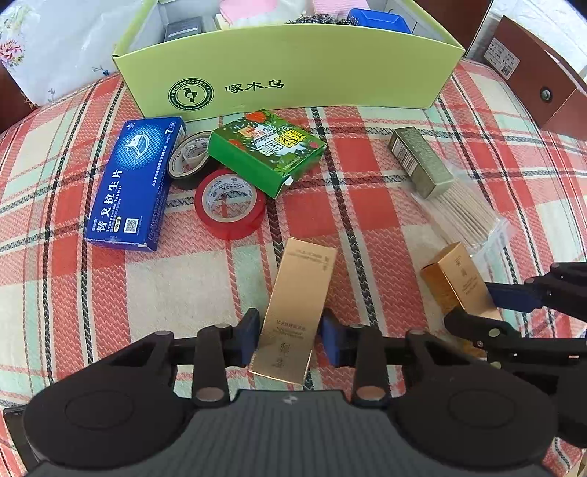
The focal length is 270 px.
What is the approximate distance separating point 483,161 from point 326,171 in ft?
0.592

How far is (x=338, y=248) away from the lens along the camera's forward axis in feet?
0.602

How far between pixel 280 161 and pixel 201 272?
0.088m

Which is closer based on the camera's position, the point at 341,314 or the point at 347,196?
the point at 341,314

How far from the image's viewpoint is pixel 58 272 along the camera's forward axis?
0.165 meters

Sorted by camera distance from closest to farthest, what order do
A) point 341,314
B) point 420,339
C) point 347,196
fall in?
point 420,339 < point 341,314 < point 347,196

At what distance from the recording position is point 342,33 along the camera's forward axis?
14.4cm

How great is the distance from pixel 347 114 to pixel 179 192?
0.160 metres

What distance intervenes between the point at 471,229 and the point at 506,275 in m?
0.058

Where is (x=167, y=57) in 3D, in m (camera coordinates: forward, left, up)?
(0.138, 0.083, 0.130)

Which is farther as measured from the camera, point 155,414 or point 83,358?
point 83,358

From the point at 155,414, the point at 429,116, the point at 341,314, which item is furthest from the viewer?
the point at 429,116

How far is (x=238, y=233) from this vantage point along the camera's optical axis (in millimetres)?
175

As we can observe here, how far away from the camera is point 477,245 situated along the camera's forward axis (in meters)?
0.191

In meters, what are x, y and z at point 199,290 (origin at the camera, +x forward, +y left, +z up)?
(0.170, 0.059, -0.028)

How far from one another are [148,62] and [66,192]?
0.459 feet

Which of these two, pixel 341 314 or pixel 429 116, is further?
pixel 429 116

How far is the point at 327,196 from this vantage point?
19.5 cm

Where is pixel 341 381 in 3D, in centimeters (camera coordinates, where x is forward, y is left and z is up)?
(15.6, -3.3, -8.4)

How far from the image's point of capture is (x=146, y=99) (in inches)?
6.68

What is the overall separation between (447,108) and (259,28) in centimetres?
22.5

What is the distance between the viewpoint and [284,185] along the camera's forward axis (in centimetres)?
16.1

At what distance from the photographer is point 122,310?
0.532 ft
